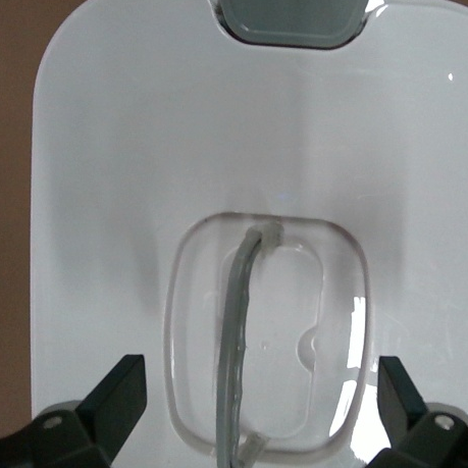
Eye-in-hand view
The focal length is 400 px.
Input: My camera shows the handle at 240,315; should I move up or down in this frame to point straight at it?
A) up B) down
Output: A) up
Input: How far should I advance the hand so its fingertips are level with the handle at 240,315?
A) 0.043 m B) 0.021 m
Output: B) 0.021 m
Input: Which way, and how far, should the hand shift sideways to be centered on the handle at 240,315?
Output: Left 0.011 m
